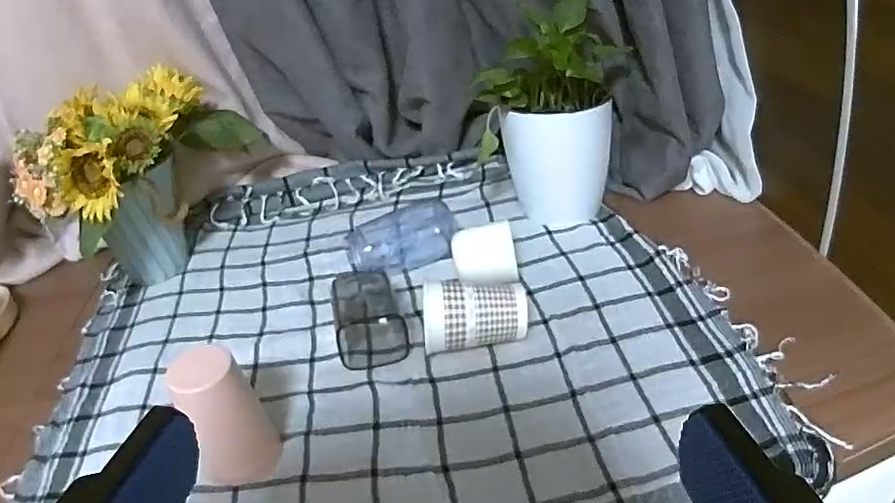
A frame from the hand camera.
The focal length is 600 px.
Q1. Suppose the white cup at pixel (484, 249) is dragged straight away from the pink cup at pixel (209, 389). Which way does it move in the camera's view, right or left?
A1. Right

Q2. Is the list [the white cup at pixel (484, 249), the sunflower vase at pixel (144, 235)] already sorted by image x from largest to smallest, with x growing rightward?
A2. Yes

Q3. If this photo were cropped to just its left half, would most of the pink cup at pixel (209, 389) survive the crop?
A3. Yes

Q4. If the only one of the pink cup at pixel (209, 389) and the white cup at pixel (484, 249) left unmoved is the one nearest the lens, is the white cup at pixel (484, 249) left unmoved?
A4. No

